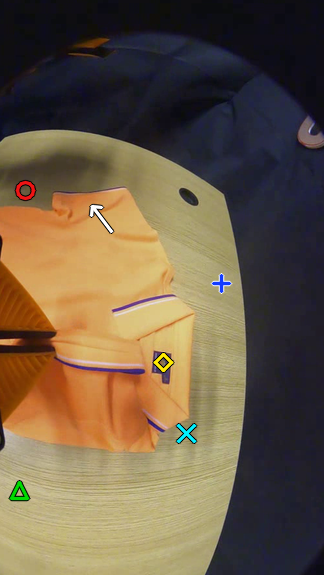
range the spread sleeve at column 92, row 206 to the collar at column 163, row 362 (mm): 255
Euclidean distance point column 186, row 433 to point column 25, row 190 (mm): 464
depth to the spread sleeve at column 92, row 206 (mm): 290
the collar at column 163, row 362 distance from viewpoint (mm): 243
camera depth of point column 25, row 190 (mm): 249
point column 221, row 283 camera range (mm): 371
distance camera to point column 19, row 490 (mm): 87
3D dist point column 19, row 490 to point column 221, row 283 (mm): 466
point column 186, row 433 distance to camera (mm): 224
